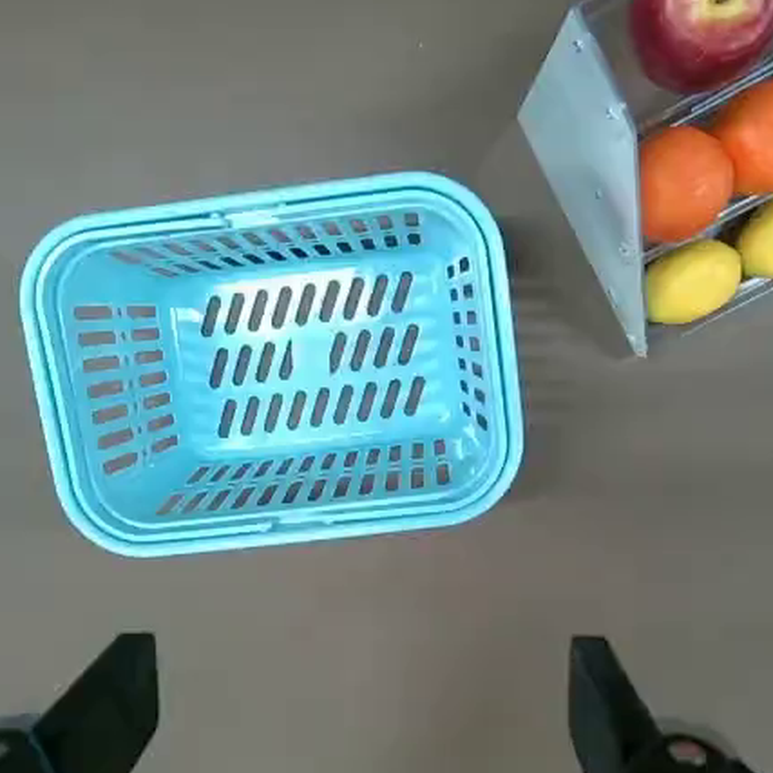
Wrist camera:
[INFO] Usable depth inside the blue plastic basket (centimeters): 18.1
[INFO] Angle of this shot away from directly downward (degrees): 6
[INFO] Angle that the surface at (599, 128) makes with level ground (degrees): 90
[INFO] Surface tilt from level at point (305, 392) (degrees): 0
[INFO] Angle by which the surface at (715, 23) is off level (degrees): 19
